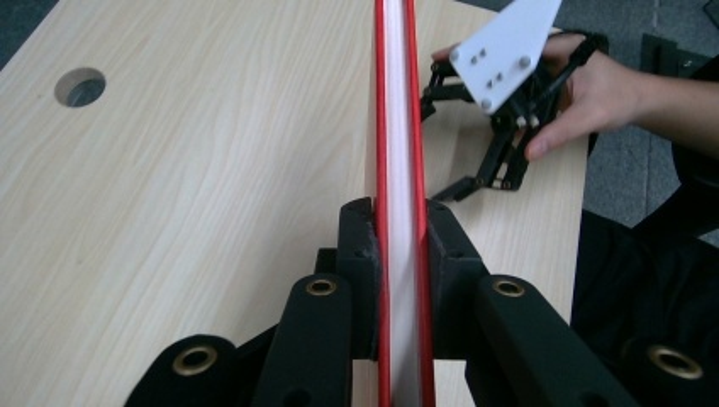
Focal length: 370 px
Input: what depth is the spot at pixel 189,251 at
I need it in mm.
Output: Approx. 322mm.
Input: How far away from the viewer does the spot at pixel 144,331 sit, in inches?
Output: Approx. 11.7in.
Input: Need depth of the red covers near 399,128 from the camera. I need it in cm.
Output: Approx. 9.9cm.
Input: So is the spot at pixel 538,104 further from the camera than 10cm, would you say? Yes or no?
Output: Yes.
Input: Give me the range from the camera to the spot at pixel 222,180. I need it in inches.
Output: Approx. 13.6in.
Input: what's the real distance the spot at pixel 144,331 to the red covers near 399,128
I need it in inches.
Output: Approx. 11.8in.
